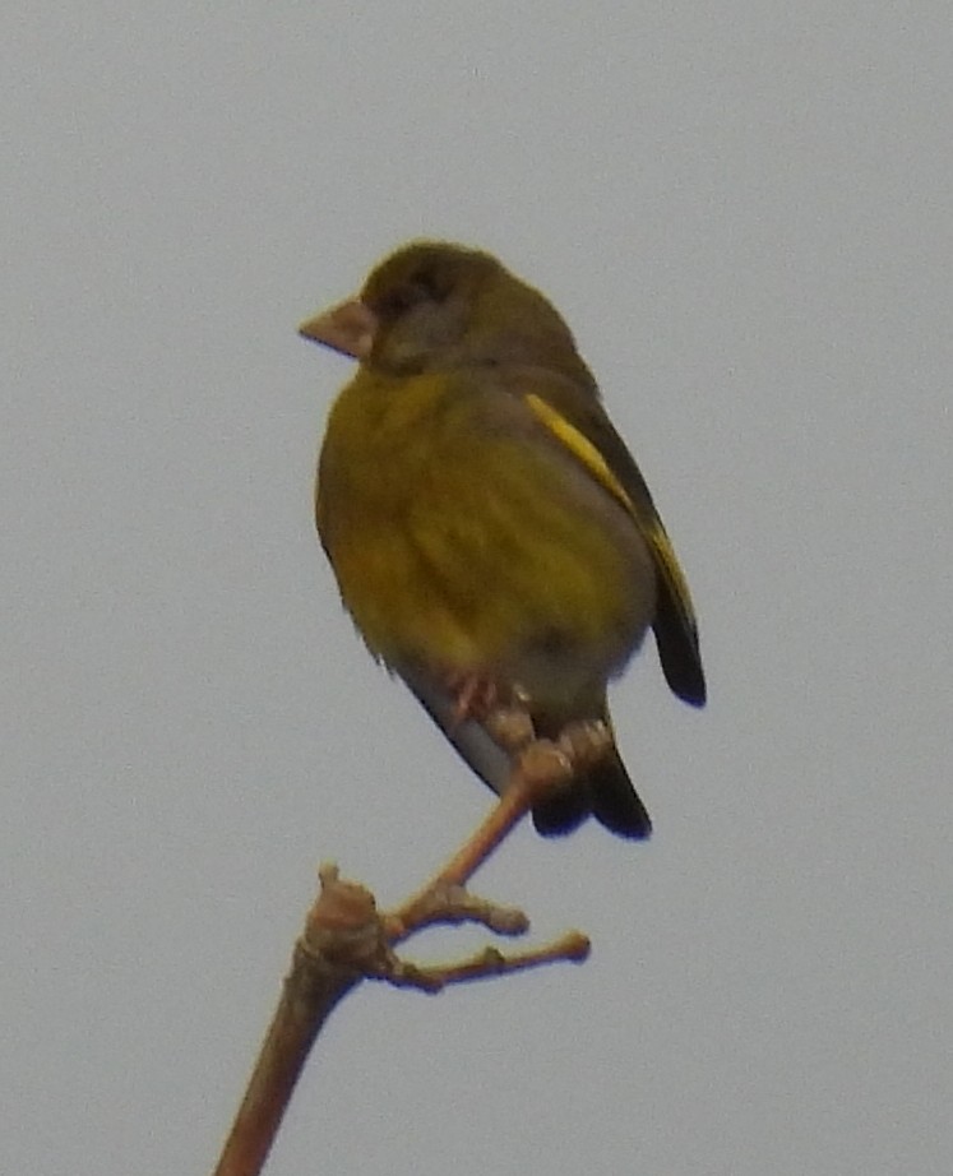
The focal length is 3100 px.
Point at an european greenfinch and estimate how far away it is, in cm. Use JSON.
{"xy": [494, 517], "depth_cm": 65.2}
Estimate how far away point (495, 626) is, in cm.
64.8
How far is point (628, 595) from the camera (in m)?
0.671
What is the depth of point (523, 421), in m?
0.682
